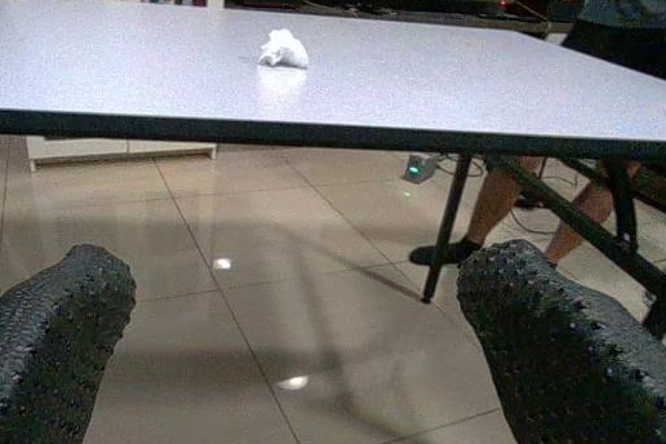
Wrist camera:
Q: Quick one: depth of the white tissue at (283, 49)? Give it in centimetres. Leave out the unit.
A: 58.1
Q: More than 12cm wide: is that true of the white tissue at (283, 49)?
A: no
